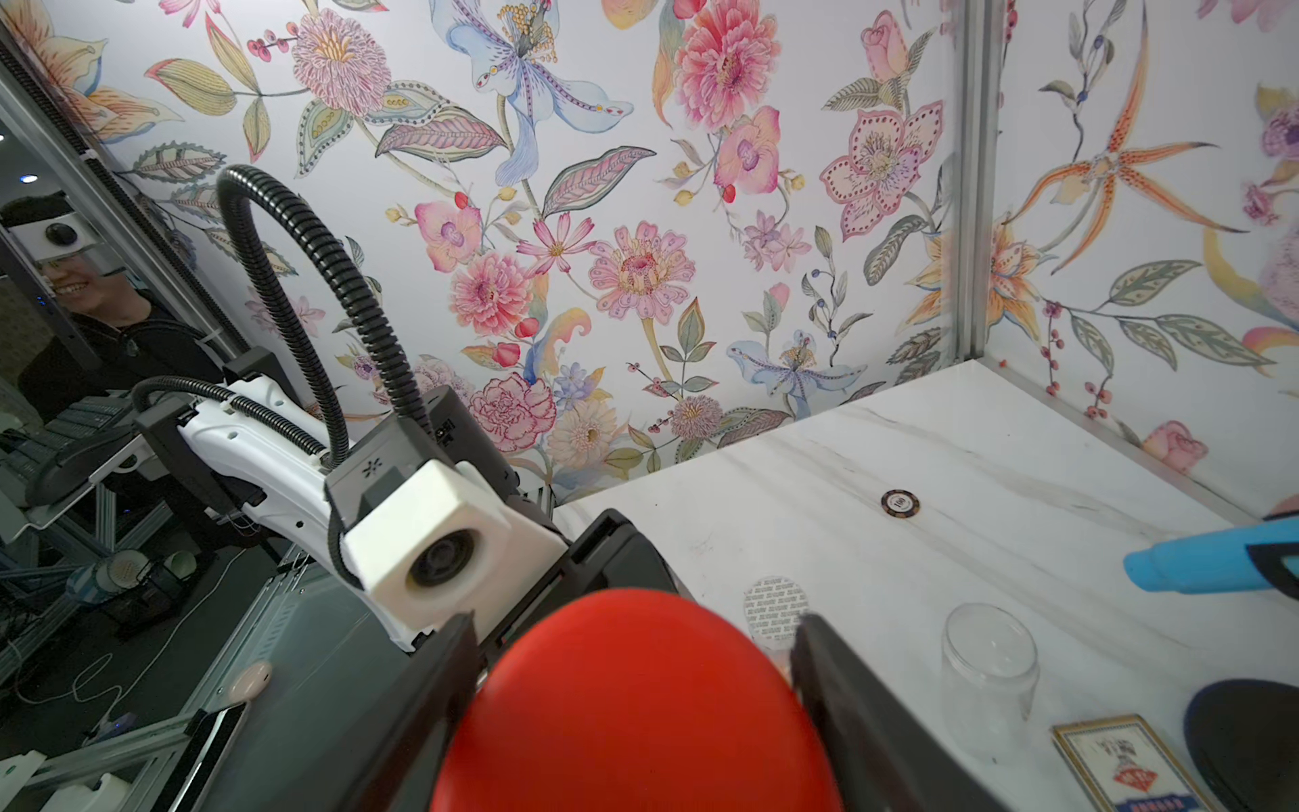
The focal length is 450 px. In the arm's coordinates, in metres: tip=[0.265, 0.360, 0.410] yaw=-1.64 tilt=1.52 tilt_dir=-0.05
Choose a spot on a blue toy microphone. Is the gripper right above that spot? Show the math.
Blue toy microphone: at (1161, 565)
Going straight down, the gripper lands at: (637, 648)
Offset right in the picture: about 0.280 m
Offset up in the picture: about 0.150 m
Picture right, in the arm's axes = (cos(yaw), sin(yaw)) = (cos(-1.64), sin(-1.64)) = (-0.069, -0.998)
Picture up, in the arm's axes = (-sin(yaw), cos(yaw)) = (0.998, -0.069)
Move = offset right * picture right + offset up * picture up = 0.280 * (-0.069, -0.998) + 0.150 * (0.998, -0.069) = (0.130, -0.290) m
New position = tip + move = (0.265, 0.360) + (0.130, -0.290) = (0.395, 0.070) m
Length of the move = sqrt(0.130^2 + (-0.290)^2) = 0.318 m
Lined up (within 0.02 m)? 0.318 >= 0.02, so no
